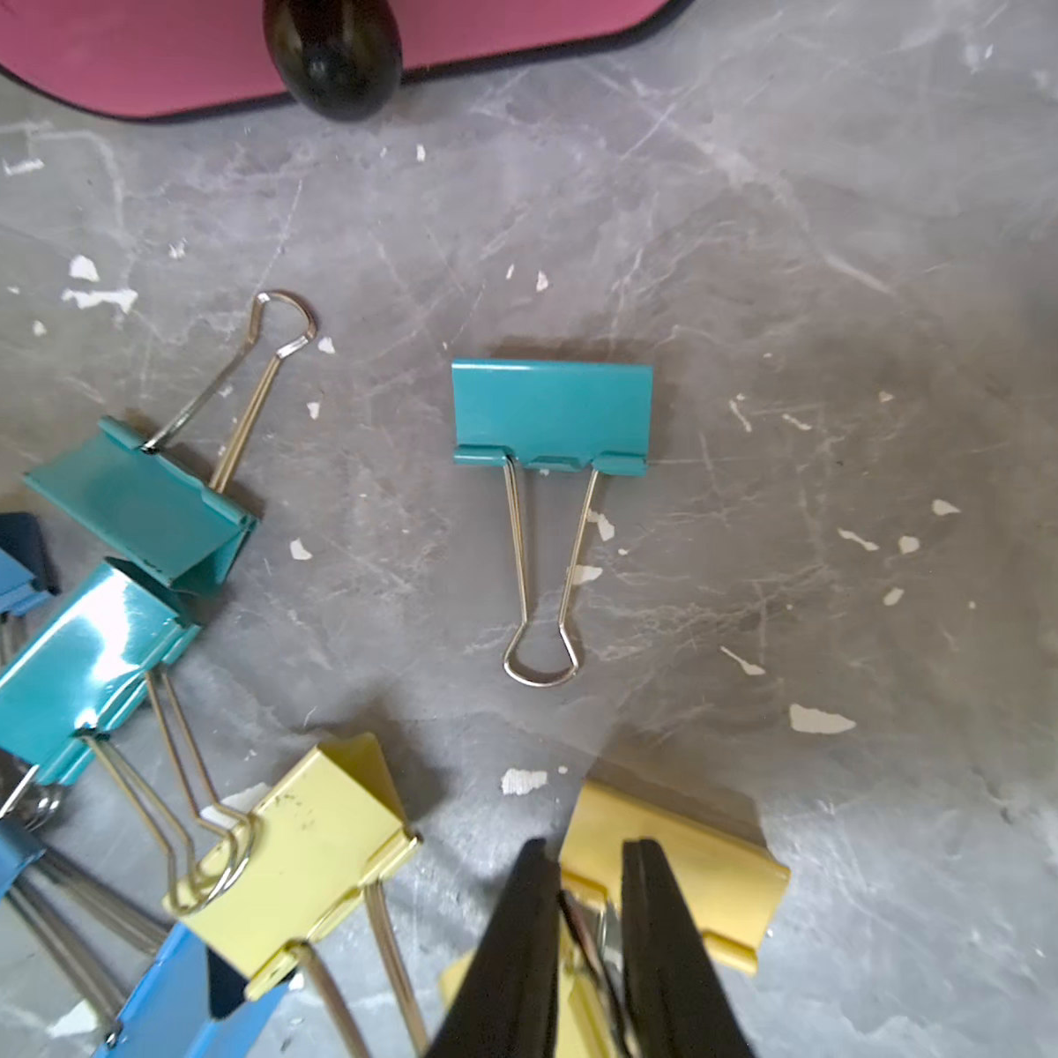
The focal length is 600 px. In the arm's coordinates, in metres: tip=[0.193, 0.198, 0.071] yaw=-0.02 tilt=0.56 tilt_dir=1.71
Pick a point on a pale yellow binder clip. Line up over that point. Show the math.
Pale yellow binder clip: pixel (734, 879)
Spot straight below the gripper: (605, 759)
Error right in the picture ≈ 0.031 m
Error up in the picture ≈ -0.020 m
Picture right, in the arm's axes = (cos(yaw), sin(yaw)) = (cos(-0.02), sin(-0.02)) = (1.000, -0.020)
Picture up, in the arm's axes = (-sin(yaw), cos(yaw)) = (0.020, 1.000)
Move = error right · picture right + error up · picture up = 0.031 · (1.000, -0.020) + (-0.020) · (0.020, 1.000) = (0.031, -0.021) m
Goal = tip + move = (0.193, 0.198) + (0.031, -0.021) = (0.224, 0.177) m
Distance to move = √(0.031² + (-0.021)²) = 0.037 m
Already lined up (within 0.02 m)? 0.037 ≥ 0.02, so no
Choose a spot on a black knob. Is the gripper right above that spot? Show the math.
Black knob: pixel (335, 46)
Spot straight below the gripper: (605, 759)
Error right in the picture ≈ -0.060 m
Error up in the picture ≈ 0.158 m
Picture right, in the arm's axes = (cos(yaw), sin(yaw)) = (cos(-0.02), sin(-0.02)) = (1.000, -0.020)
Picture up, in the arm's axes = (-sin(yaw), cos(yaw)) = (0.020, 1.000)
Move = error right · picture right + error up · picture up = -0.060 · (1.000, -0.020) + 0.158 · (0.020, 1.000) = (-0.057, 0.159) m
Goal = tip + move = (0.193, 0.198) + (-0.057, 0.159) = (0.136, 0.357) m
Distance to move = √((-0.057)² + 0.159²) = 0.169 m
Lined up (within 0.02 m)? 0.169 ≥ 0.02, so no
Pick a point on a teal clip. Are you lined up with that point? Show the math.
Teal clip: pixel (540, 413)
Spot straight below the gripper: (605, 759)
Error right in the picture ≈ -0.016 m
Error up in the picture ≈ 0.084 m
Picture right, in the arm's axes = (cos(yaw), sin(yaw)) = (cos(-0.02), sin(-0.02)) = (1.000, -0.020)
Picture up, in the arm's axes = (-sin(yaw), cos(yaw)) = (0.020, 1.000)
Move = error right · picture right + error up · picture up = -0.016 · (1.000, -0.020) + 0.084 · (0.020, 1.000) = (-0.014, 0.084) m
Goal = tip + move = (0.193, 0.198) + (-0.014, 0.084) = (0.179, 0.282) m
Distance to move = √((-0.014)² + 0.084²) = 0.085 m
Lined up (within 0.02 m)? 0.085 ≥ 0.02, so no
